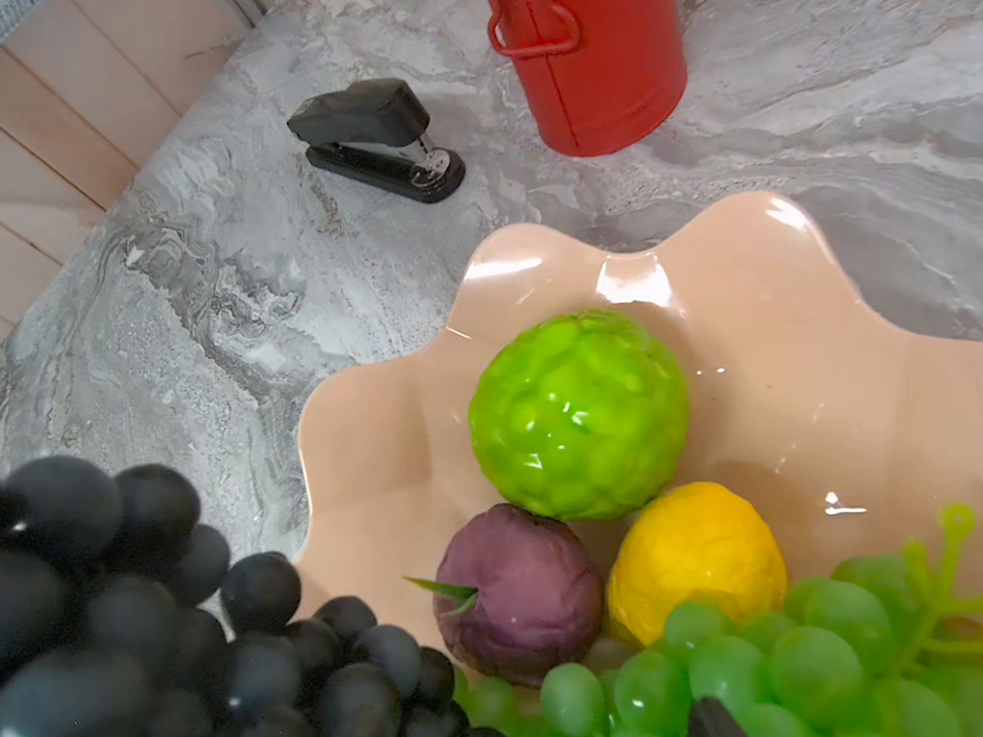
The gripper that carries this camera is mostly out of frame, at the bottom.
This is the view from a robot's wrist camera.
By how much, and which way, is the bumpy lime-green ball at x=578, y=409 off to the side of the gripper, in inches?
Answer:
Right 0.6 in
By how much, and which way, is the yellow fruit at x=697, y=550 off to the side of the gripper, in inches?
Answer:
Right 1.9 in
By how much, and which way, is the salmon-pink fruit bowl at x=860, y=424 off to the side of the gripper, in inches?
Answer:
Right 4.1 in
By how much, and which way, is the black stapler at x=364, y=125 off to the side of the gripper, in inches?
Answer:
Left 3.8 in
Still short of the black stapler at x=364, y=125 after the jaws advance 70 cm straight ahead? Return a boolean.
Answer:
False
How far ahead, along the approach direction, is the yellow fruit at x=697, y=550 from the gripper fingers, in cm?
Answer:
6.3 cm
